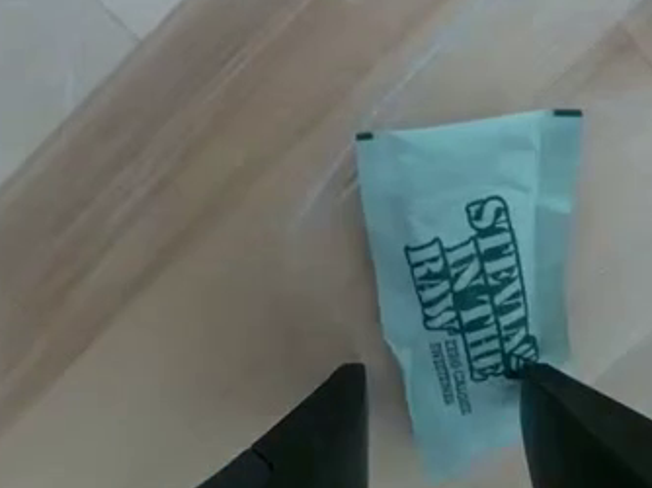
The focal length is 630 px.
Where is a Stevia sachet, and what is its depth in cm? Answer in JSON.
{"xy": [469, 282], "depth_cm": 10.4}
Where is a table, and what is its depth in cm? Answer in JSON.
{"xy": [47, 309], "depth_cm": 10.0}
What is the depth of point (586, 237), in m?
0.116
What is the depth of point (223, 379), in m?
0.110
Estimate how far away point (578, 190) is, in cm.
11.2
